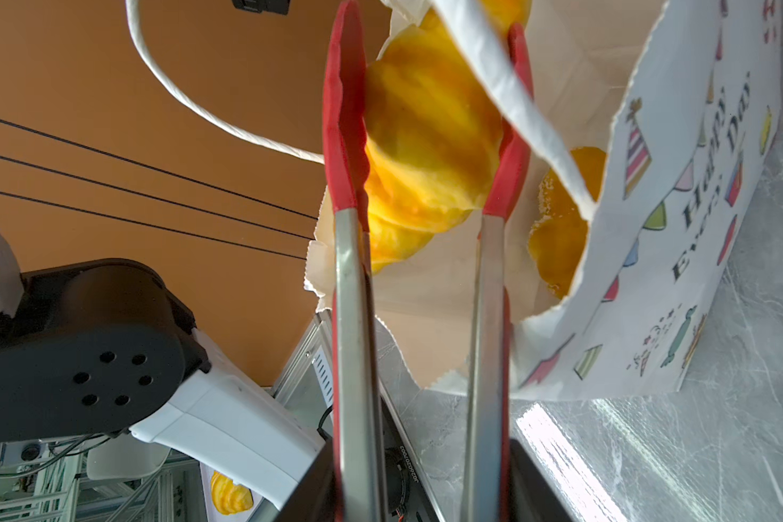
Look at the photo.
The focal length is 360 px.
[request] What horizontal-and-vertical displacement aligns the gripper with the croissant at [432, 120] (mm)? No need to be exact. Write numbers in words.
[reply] two millimetres to the right; seventy-three millimetres up
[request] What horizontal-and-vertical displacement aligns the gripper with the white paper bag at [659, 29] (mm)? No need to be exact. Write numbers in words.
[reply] fifty-eight millimetres to the right; ninety-five millimetres up
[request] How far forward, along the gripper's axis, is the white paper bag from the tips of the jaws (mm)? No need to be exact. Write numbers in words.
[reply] forty-one millimetres
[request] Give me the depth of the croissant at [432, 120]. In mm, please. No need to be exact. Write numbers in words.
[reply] one hundred eleven millimetres
